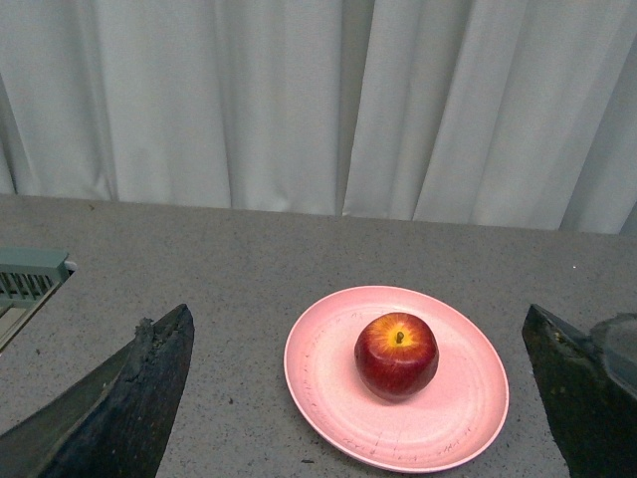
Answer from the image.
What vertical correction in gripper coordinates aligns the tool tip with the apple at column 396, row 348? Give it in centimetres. Down by 19.8 cm.
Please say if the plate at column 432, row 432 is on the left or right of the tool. Right.
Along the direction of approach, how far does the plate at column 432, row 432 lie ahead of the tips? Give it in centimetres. 15.4 cm.
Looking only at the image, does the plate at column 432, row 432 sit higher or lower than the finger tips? Lower.
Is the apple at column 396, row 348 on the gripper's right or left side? Right.
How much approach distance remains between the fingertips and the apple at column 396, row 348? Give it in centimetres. 19.0 cm.
